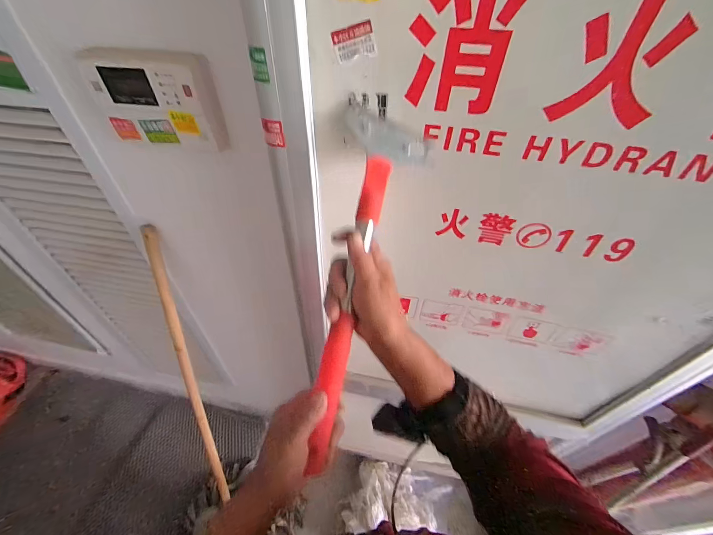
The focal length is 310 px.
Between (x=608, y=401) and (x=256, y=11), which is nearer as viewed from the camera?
(x=256, y=11)

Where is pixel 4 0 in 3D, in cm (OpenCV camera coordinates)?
(-47.5, -36.1, 41.4)

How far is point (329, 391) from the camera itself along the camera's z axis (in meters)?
0.321

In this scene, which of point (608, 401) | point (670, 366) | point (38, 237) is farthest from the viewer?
point (38, 237)

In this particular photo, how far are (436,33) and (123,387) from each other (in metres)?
1.824

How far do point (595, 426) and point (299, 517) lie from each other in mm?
1100

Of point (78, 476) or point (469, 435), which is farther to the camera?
point (78, 476)

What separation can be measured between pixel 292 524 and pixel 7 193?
136.4cm

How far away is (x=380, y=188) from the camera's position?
328 millimetres

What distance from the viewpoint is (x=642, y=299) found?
439 millimetres

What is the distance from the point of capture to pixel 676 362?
490 mm

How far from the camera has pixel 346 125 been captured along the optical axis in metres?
0.345

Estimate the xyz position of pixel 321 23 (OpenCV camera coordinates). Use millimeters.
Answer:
(-32, -225, 283)

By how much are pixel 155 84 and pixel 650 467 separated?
120.3 cm

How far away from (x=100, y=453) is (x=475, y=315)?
1.767 m

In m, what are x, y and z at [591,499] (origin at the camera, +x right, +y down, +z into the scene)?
(0.209, 0.206, 0.272)

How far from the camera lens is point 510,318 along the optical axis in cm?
51.6

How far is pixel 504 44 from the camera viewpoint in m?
0.274

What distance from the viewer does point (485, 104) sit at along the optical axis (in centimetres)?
31.0

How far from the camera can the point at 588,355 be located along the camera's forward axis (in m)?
0.604

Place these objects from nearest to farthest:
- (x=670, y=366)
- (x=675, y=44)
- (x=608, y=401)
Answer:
(x=675, y=44), (x=670, y=366), (x=608, y=401)

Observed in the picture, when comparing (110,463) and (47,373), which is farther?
(47,373)

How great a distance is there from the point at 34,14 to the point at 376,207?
1.866ft
